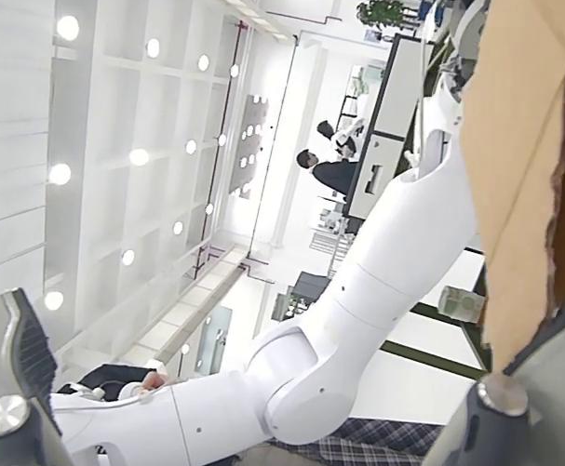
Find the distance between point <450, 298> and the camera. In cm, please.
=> approximately 110 centimetres
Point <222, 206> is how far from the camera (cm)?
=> approximately 723 centimetres
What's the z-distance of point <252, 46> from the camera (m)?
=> approximately 6.89 metres
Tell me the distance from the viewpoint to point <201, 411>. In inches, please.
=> approximately 18 inches
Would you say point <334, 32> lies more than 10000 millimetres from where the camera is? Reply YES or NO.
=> NO
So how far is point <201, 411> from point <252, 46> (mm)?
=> approximately 7138 millimetres
